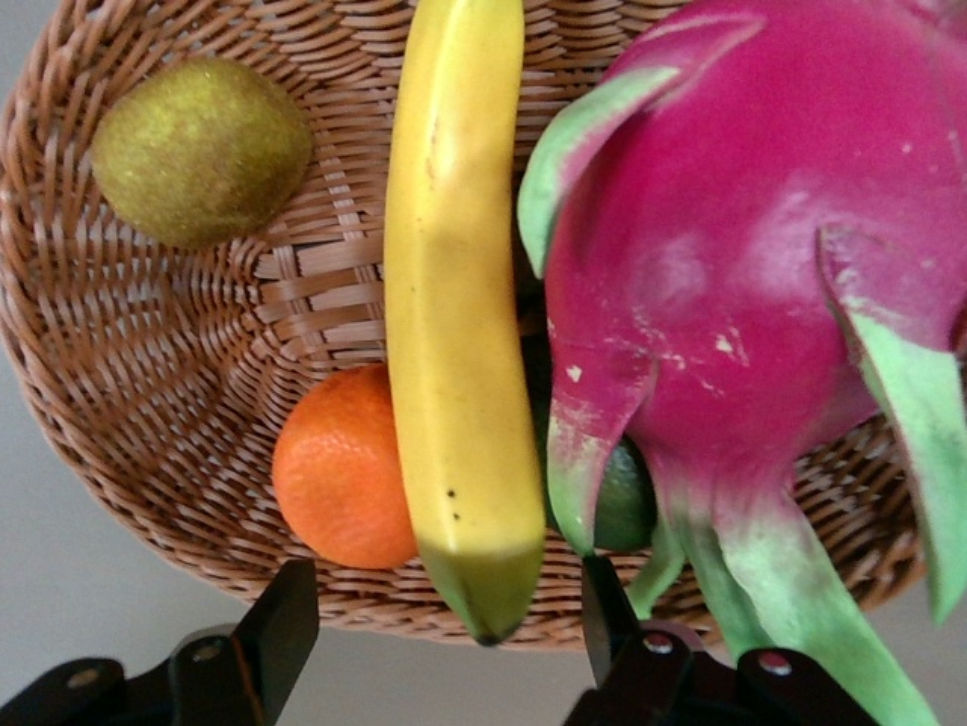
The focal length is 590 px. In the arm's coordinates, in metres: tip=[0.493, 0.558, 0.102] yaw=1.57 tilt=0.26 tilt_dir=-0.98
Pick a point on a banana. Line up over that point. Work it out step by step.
Banana: at (461, 409)
Going straight down, the gripper lands at: (448, 578)
Error right in the picture ≈ 0.003 m
Error up in the picture ≈ 0.047 m
Picture right, in the arm's axes = (cos(yaw), sin(yaw)) = (cos(1.57), sin(1.57)) = (0.001, 1.000)
Picture up, in the arm's axes = (-sin(yaw), cos(yaw)) = (-1.000, 0.001)
Move = error right × picture right + error up × picture up = 0.003 × (0.001, 1.000) + 0.047 × (-1.000, 0.001) = (-0.047, 0.003) m
Target = tip + move = (0.493, 0.558) + (-0.047, 0.003) = (0.446, 0.561) m
Length of the move = √((-0.047)² + 0.003²) = 0.047 m
Lined up already (within 0.02 m)? 0.047 ≥ 0.02, so no
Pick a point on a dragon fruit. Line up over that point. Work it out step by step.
Dragon fruit: at (744, 212)
Going straight down, the gripper lands at: (448, 578)
Error right in the picture ≈ 0.065 m
Error up in the picture ≈ 0.099 m
Picture right, in the arm's axes = (cos(yaw), sin(yaw)) = (cos(1.57), sin(1.57)) = (0.001, 1.000)
Picture up, in the arm's axes = (-sin(yaw), cos(yaw)) = (-1.000, 0.001)
Move = error right × picture right + error up × picture up = 0.065 × (0.001, 1.000) + 0.099 × (-1.000, 0.001) = (-0.099, 0.065) m
Target = tip + move = (0.493, 0.558) + (-0.099, 0.065) = (0.394, 0.623) m
Length of the move = √((-0.099)² + 0.065²) = 0.118 m
Lined up already (within 0.02 m)? 0.118 ≥ 0.02, so no
